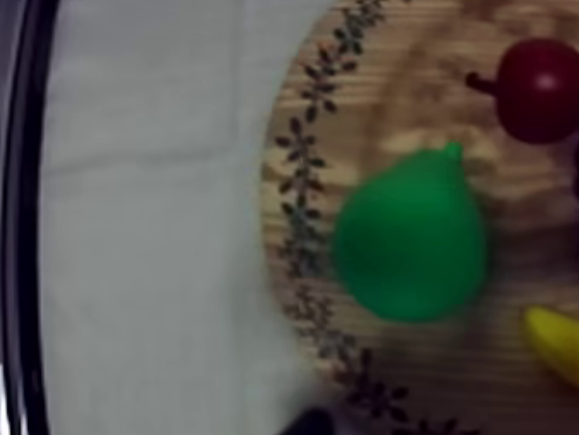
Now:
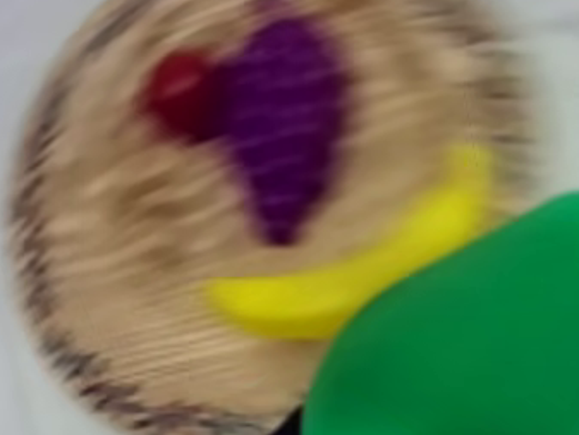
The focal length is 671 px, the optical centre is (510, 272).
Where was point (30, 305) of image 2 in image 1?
[280, 252]
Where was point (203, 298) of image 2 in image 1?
[504, 315]
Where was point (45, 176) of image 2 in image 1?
[334, 106]
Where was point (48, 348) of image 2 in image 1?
[294, 310]
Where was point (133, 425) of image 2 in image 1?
[383, 428]
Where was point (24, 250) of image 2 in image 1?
[287, 184]
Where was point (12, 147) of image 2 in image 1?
[290, 52]
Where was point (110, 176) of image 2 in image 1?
[419, 137]
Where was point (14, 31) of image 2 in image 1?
out of view
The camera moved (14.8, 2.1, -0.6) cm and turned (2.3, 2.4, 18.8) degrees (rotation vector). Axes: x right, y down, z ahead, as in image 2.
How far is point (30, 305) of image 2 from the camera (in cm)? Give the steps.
Match in image 1: (280, 252)
Lens distortion: too large to triangulate
Estimated depth ≈ 29.3 cm
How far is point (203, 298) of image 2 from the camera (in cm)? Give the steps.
Match in image 1: (504, 315)
Lens distortion: too large to triangulate
Estimated depth ≈ 31.2 cm
